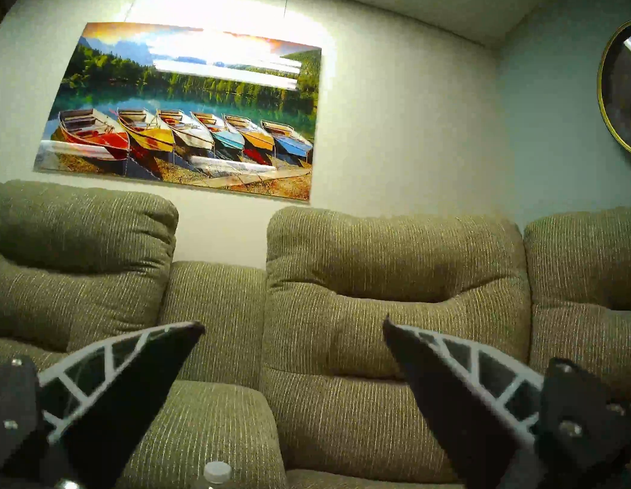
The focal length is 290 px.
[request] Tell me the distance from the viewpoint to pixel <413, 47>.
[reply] 60.2 in
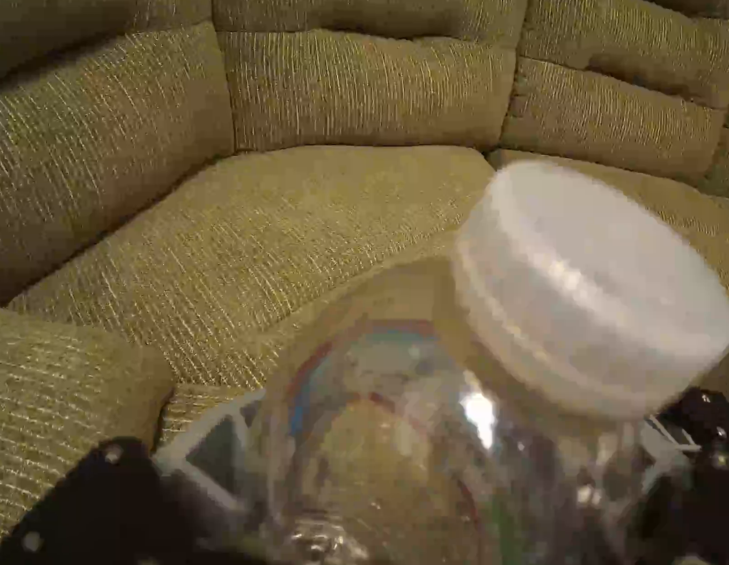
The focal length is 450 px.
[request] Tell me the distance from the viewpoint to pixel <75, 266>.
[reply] 20.6 in
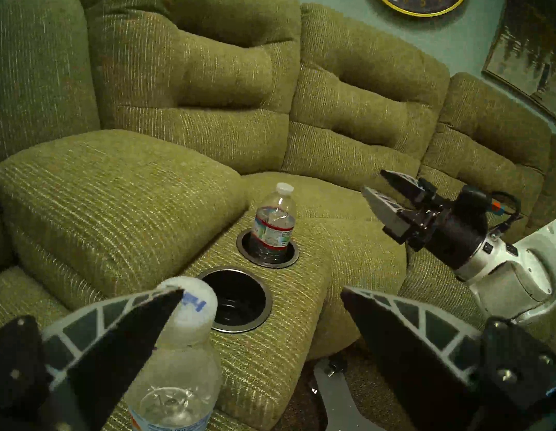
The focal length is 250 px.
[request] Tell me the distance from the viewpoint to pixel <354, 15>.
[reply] 51.5 in
